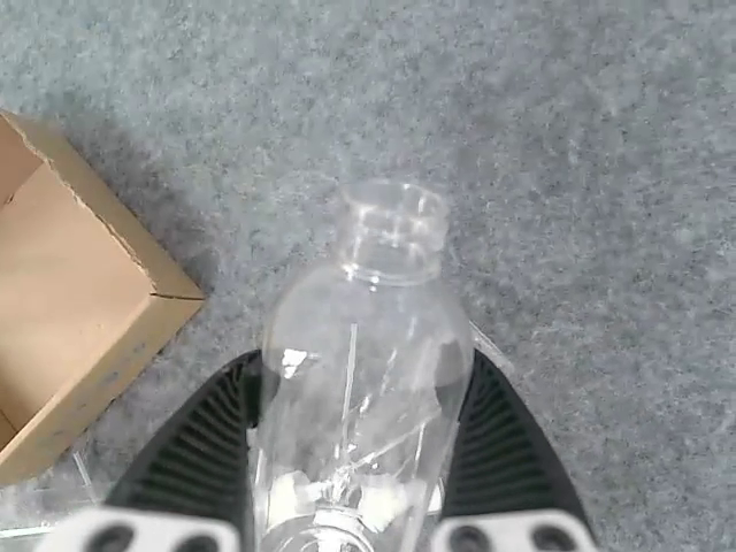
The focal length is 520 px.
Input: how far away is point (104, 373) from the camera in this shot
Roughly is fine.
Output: 269 millimetres
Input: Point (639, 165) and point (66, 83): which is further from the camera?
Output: Point (66, 83)
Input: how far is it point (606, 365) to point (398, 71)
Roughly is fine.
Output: 194 millimetres
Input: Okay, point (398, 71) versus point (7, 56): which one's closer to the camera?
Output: Point (398, 71)
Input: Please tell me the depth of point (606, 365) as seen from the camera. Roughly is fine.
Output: 263 millimetres
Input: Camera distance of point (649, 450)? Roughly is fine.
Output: 256 millimetres
